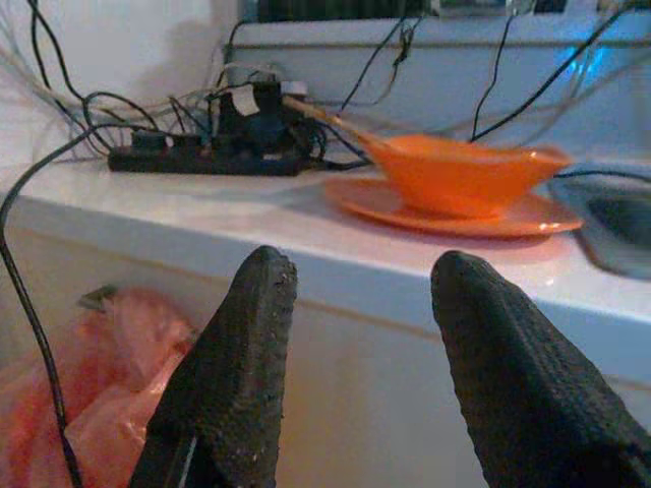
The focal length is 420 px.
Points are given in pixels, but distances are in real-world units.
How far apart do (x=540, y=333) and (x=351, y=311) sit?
0.677 feet

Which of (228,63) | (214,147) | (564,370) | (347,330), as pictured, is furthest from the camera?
(228,63)

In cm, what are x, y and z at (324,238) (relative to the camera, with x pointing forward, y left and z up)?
(30.8, 0.2, 0.5)

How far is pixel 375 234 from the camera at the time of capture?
320 millimetres

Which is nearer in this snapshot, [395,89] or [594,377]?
[594,377]

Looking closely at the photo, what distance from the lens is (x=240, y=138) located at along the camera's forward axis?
1.825 ft

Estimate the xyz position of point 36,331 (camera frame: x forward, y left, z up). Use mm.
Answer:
(360, 256, -76)

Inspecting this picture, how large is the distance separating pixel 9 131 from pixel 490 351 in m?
0.65

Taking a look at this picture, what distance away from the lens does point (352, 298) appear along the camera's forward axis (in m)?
0.27

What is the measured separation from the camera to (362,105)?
0.75 meters

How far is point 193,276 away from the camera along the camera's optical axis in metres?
0.32

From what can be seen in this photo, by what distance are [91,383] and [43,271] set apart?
136 mm

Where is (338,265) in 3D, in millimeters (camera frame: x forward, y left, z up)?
(267, -7, -13)

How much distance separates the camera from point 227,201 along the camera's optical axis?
416mm

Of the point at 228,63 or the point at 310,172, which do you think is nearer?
the point at 310,172

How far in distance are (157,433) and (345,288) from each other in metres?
0.21

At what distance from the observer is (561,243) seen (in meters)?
0.33

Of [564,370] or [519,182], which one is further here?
[519,182]

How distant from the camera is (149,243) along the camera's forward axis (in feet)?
1.11

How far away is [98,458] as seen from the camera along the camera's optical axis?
12.14 inches

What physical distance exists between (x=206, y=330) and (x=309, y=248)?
21.3 centimetres

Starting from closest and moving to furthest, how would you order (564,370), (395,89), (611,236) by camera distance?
(564,370) < (611,236) < (395,89)

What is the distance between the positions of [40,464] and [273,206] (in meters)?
0.29
